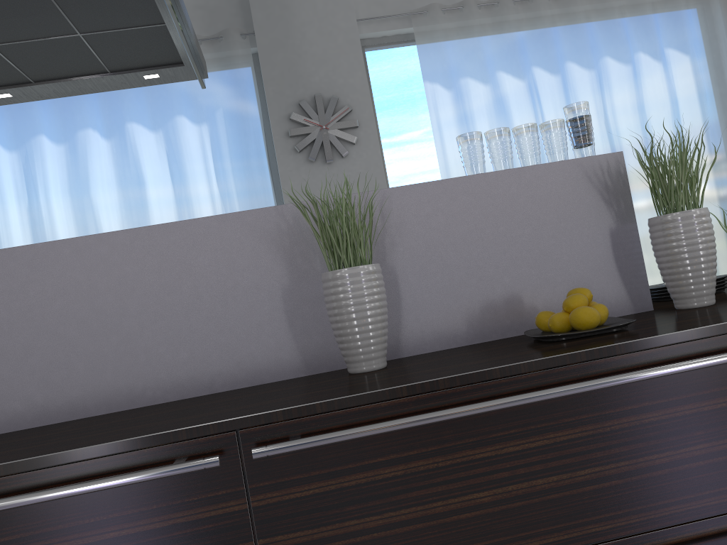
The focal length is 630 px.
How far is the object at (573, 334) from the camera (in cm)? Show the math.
Opposite edges: (527, 336), (635, 320)
True size ≈ 25.6 cm
Size in pixels = √((635 − 527)² + (336 − 320)²) = 109 px
Depth = focal length × true size / size in pixels = 630 × 25.6 / 109 = 148.0 cm
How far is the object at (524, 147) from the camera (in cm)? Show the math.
Opposite edges: (523, 124), (531, 165)
True size ≈ 11.8 cm
Size in pixels = √((531 − 523)² + (165 − 124)²) = 42 px
Depth = focal length × true size / size in pixels = 630 × 11.8 / 42 = 177.0 cm
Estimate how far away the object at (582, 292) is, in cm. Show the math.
Opposite edges: (568, 292), (592, 300)
True size ≈ 6.1 cm
Size in pixels = √((592 − 568)² + (300 − 292)²) = 25 px
Depth = focal length × true size / size in pixels = 630 × 6.1 / 25 = 153.7 cm
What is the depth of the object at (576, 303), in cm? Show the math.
Opposite edges: (562, 308), (586, 297)
True size ≈ 6.2 cm
Size in pixels = √((586 − 562)² + (308 − 297)²) = 26 px
Depth = focal length × true size / size in pixels = 630 × 6.2 / 26 = 150.2 cm
